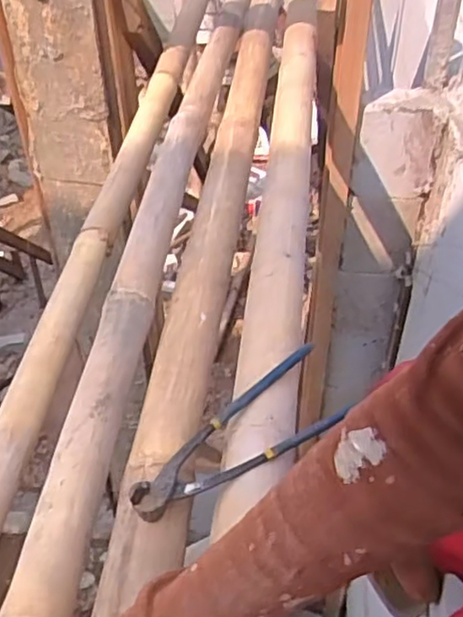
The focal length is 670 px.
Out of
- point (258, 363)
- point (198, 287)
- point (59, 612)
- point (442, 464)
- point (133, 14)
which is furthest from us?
point (133, 14)

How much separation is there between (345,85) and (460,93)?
0.707ft

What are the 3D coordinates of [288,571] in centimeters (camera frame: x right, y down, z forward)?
(3.4, 15.5, 39.6)

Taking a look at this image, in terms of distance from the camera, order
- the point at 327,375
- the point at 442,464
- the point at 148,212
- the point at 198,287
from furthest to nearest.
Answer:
the point at 327,375 → the point at 148,212 → the point at 198,287 → the point at 442,464

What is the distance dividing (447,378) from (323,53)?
995mm

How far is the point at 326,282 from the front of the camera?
1.584 m

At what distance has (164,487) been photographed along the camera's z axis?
1.839 ft

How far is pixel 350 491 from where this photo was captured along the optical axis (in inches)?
15.11

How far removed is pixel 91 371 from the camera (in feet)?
2.168

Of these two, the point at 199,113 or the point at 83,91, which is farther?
the point at 83,91

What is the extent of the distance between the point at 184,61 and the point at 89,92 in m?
0.187

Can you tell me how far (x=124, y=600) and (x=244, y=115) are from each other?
0.793 m

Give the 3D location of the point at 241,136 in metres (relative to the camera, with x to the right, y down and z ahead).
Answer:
(0.016, -0.264, 1.040)

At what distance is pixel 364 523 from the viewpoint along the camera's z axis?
1.264 feet

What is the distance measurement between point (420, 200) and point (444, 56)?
0.275m

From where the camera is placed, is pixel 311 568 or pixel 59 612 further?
pixel 59 612

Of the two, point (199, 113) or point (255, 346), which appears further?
point (199, 113)

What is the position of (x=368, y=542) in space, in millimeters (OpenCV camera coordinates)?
(79, 135, 389)

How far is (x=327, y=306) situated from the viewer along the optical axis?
163.4cm

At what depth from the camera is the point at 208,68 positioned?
3.857 ft

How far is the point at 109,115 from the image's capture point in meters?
1.301

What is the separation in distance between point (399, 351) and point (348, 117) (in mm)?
560

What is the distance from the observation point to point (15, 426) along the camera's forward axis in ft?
2.118
